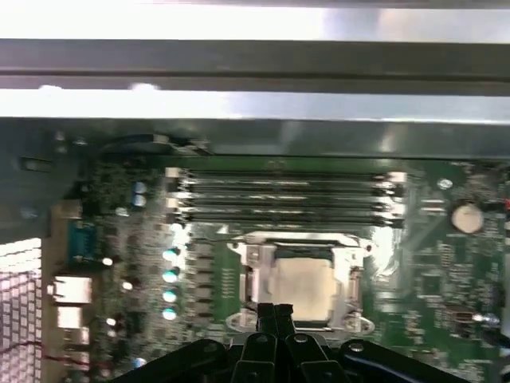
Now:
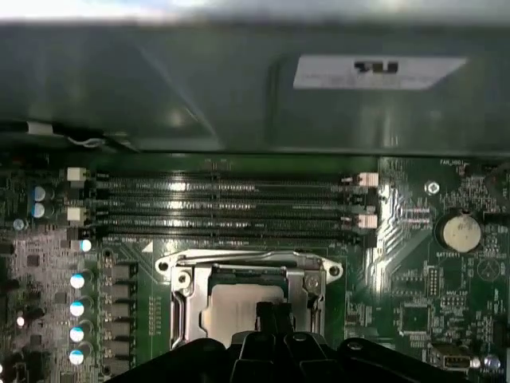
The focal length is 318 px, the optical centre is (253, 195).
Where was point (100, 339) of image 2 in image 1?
[185, 302]
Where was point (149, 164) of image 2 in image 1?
[224, 165]
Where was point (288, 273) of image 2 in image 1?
[334, 249]
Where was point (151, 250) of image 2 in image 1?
[225, 232]
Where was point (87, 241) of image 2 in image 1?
[177, 224]
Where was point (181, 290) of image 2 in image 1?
[249, 263]
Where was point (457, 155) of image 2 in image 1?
[464, 159]
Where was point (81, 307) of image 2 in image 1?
[173, 275]
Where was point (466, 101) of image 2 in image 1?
[473, 127]
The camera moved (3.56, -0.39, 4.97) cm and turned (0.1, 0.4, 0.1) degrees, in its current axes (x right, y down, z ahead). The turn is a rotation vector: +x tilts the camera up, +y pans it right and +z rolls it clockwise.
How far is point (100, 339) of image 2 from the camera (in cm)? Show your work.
Match in image 1: (185, 302)
Lens distortion: small
Without the rotation = (185, 302) rotated by (-0.1, -0.4, -0.1) degrees = (183, 303)
Shift in x = 183 − 100 = 83 px
Pixels from centre = 183 − 253 = -70 px
Depth = (focal length × move right − pixels from centre × move ahead) / shift = (318 × 3.56 − (-70) × 4.97) / 83 = (1132.08 − (-347.9)) / 83 = 1479.98 / 83 = 17.8 cm
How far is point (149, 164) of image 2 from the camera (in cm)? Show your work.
Match in image 1: (224, 165)
Lens distortion: small
Without the rotation = (224, 165) rotated by (-0.1, -0.4, -0.1) degrees = (222, 166)
Shift in x = 222 − 149 = 73 px
Pixels from centre = 222 − 253 = -31 px
Depth = (focal length × move right − pixels from centre × move ahead) / shift = (318 × 3.56 − (-31) × 4.97) / 73 = (1132.08 − (-154.07)) / 73 = 1286.15 / 73 = 17.6 cm
